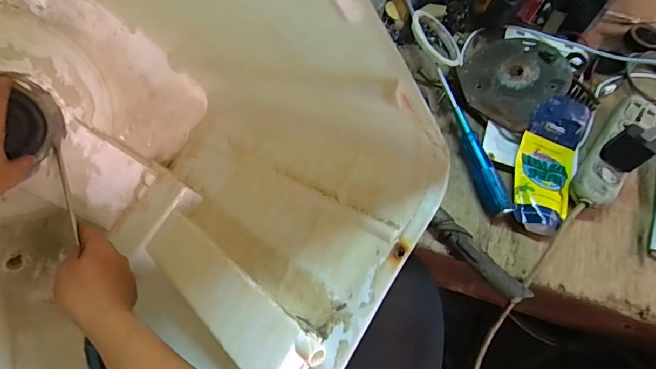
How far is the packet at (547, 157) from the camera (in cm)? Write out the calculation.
Endpoints: (566, 95), (529, 232)
Actual size ≈ 16.2 cm
Size in pixels = √((566 − 529)² + (232 − 95)²) = 142 px
Focal length ≈ 420 px
Depth = focal length × actual size / size in pixels = 420 × 16.2 / 142 = 47.9 cm
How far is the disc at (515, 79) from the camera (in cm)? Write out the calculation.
Endpoints: (476, 111), (550, 45)
Actual size ≈ 12.5 cm
Size in pixels = √((550 − 476)² + (111 − 45)²) = 99 px
Depth = focal length × actual size / size in pixels = 420 × 12.5 / 99 = 53.0 cm
